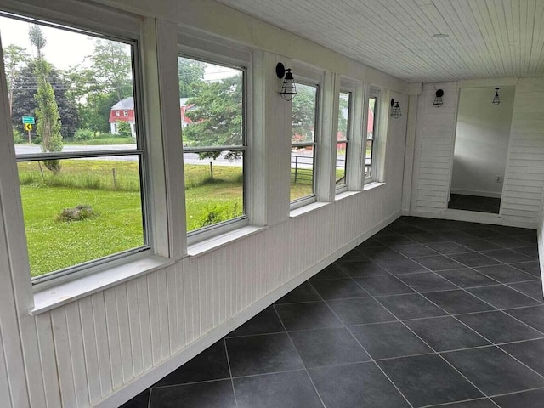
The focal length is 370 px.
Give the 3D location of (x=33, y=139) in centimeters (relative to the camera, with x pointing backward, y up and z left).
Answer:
(-168, 29, 107)

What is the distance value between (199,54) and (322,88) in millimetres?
1739

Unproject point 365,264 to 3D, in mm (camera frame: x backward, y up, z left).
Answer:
(-4402, -716, -1096)

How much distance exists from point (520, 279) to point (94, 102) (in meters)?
4.36

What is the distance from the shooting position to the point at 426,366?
2.53 metres

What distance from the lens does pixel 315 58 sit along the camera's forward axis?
3498mm

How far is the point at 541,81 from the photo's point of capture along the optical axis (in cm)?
567

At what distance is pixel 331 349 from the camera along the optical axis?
2707mm

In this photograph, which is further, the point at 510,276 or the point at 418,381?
the point at 510,276

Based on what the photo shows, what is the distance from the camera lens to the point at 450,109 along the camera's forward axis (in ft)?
20.8

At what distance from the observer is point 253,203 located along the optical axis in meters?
3.11

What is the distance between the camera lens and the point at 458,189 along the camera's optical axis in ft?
28.4

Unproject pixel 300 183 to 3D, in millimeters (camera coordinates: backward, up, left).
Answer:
(-3844, 214, -293)

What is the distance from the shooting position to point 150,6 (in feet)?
6.46

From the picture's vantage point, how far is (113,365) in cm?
203

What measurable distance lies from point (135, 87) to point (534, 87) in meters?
6.11

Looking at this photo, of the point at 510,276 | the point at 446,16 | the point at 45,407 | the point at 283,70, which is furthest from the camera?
the point at 510,276

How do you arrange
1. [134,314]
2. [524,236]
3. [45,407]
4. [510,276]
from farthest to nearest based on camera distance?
[524,236] > [510,276] > [134,314] > [45,407]

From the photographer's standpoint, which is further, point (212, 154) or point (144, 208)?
point (212, 154)

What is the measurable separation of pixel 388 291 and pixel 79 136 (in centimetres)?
304

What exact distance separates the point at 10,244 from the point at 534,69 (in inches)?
241

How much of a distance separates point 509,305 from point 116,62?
3.73 meters
